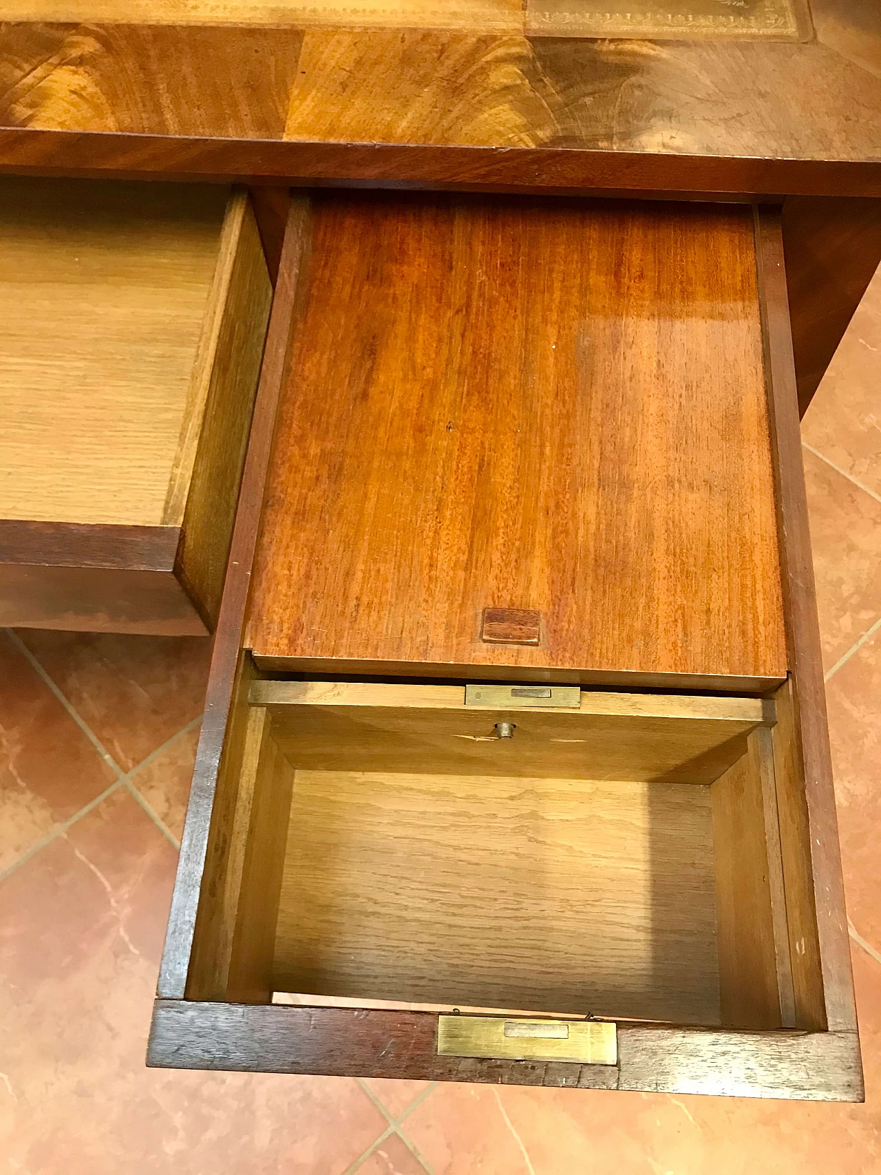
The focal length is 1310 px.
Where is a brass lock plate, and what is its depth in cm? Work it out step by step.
Position in the image: (526, 1039)
Endpoints: (437, 1034), (616, 1043)
Span in the image = sqrt((616 - 437)^2 + (1043 - 1034)^2) = 179 px
Actual span ≈ 7.4 cm
Depth = focal length * actual span / span in the image = 1310 * 7.4 / 179 = 54.2 cm
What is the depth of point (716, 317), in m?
0.670
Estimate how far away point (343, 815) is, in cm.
75.8
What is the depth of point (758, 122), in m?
0.641
